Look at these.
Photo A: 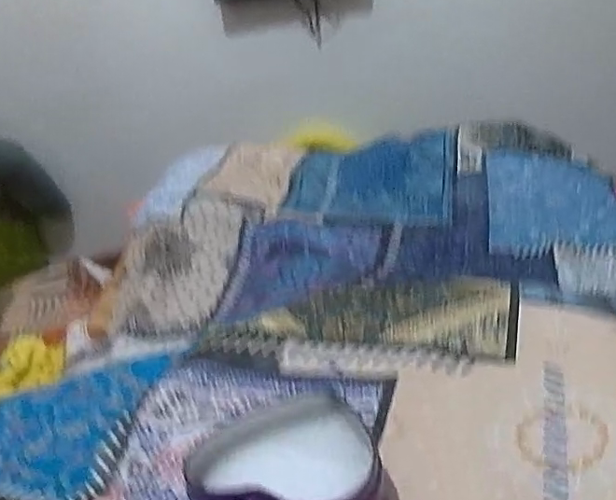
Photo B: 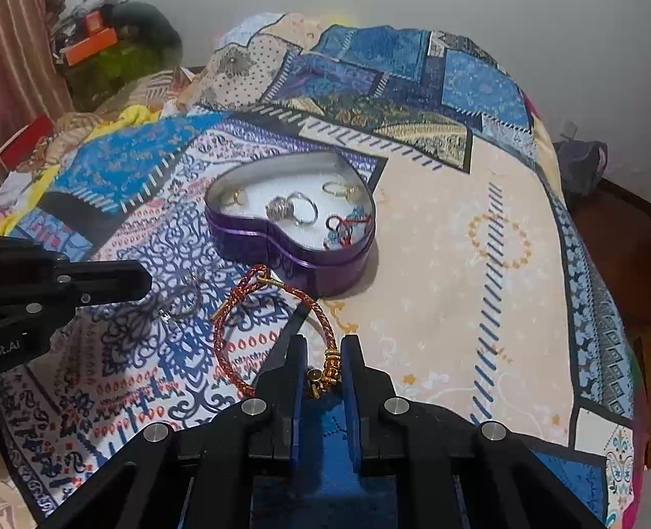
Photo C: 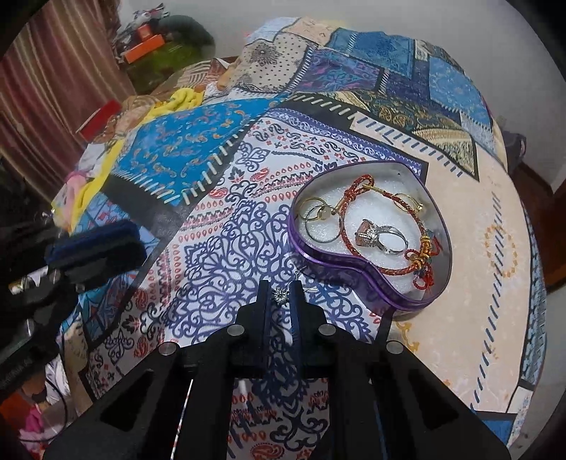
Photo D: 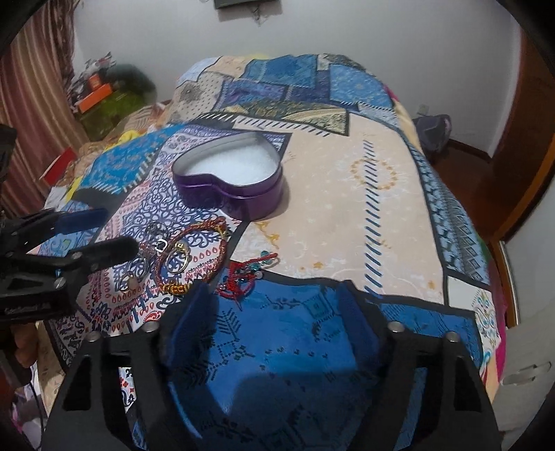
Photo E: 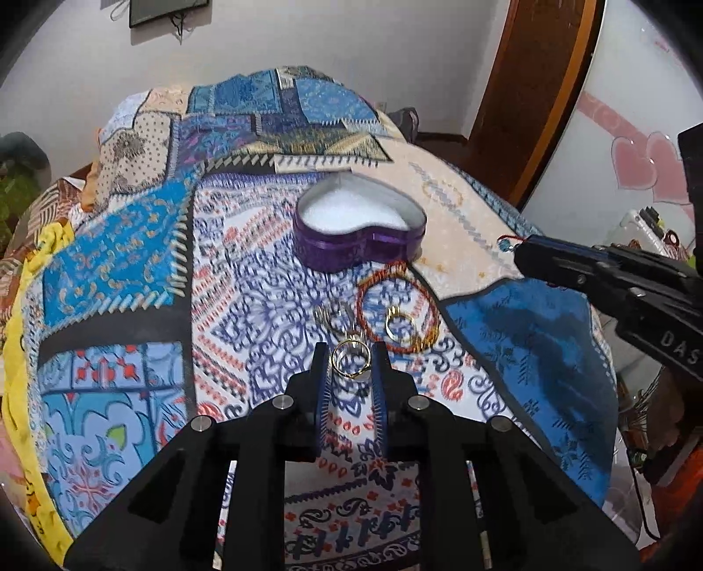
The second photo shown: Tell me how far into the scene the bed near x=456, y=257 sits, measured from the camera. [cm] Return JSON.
{"result_cm": 20.0}
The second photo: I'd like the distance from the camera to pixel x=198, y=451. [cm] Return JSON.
{"result_cm": 6.3}
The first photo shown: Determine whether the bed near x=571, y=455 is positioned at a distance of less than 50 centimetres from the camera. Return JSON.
{"result": true}
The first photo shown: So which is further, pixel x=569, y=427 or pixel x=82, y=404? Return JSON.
{"result": "pixel x=82, y=404"}
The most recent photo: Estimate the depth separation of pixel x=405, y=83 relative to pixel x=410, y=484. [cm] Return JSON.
{"result_cm": 130.6}
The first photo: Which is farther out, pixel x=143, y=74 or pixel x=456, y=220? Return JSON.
{"result": "pixel x=143, y=74"}
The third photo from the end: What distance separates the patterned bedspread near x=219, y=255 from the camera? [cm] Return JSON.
{"result_cm": 14.2}
